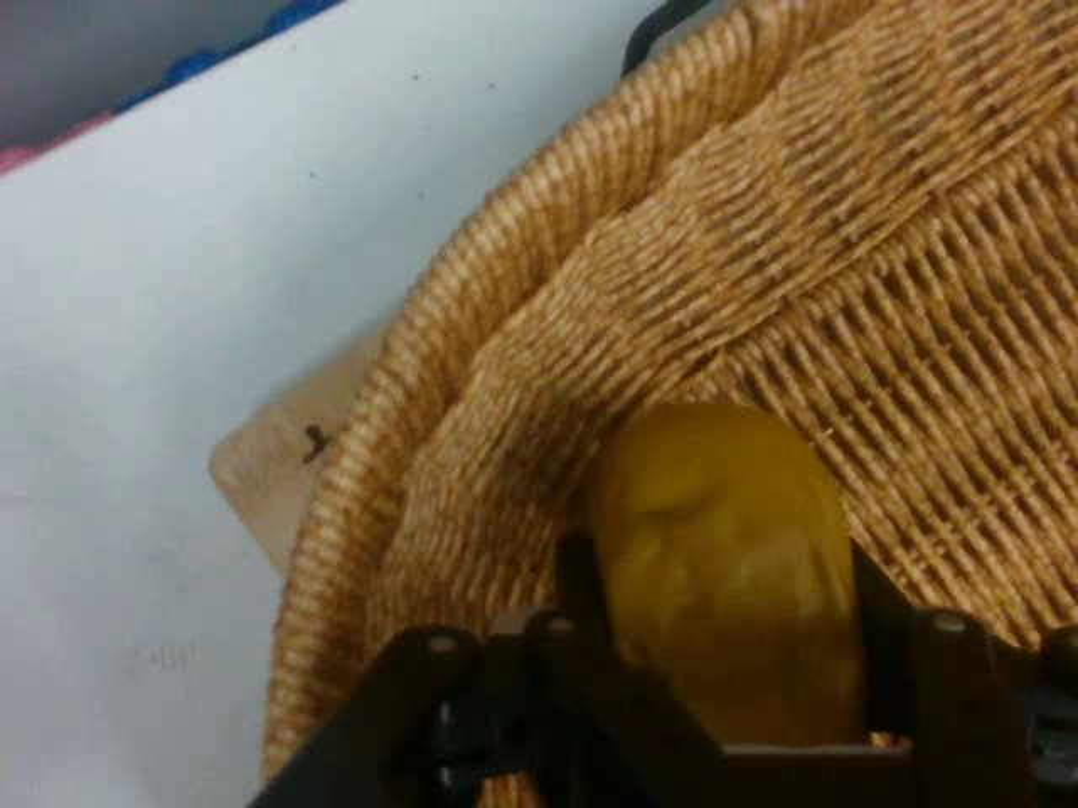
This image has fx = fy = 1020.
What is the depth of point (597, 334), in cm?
21.3
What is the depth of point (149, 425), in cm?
25.0
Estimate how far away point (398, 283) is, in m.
0.25
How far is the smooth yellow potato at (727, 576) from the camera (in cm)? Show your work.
Real size ~ 3.8 cm
Edge pixels: (604, 588), (851, 566)
Size in the image = sqrt((851 - 604)**2 + (588 - 566)**2) = 248 px
Distance = focal length * real size / size in the image = 1020 * 3.8 / 248 = 15.6 cm
